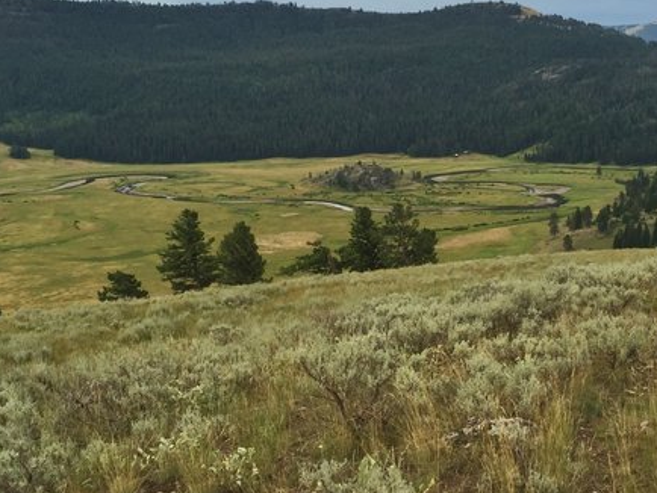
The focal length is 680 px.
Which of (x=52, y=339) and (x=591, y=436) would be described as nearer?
(x=591, y=436)

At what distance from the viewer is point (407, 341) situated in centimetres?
1198

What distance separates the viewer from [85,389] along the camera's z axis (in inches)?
426

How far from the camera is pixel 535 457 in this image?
6.37 m

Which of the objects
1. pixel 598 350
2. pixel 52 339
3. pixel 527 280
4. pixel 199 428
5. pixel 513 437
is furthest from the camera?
pixel 52 339

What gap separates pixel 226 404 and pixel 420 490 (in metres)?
4.23

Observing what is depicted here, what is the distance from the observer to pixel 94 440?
320 inches

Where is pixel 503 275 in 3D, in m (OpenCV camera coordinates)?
(6.21, 1.06, 23.97)

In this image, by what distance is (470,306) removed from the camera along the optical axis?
1385 cm

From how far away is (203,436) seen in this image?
8.01 meters

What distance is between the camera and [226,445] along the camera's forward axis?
26.5 ft

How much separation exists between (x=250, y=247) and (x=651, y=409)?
65698 millimetres

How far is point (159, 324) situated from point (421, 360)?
47.9 feet

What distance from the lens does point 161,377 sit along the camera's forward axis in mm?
11282

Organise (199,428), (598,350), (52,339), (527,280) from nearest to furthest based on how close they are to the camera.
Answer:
(199,428) → (598,350) → (527,280) → (52,339)

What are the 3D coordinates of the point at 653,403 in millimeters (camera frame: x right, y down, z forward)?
(3532, 1706, 7321)

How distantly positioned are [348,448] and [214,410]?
9.21 ft

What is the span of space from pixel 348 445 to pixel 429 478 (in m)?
1.25

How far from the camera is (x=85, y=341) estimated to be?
21.5 m

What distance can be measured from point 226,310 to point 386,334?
14.1m

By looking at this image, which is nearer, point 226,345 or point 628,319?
point 628,319

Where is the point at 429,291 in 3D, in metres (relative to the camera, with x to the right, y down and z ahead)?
(3.27, 1.45, 21.94)
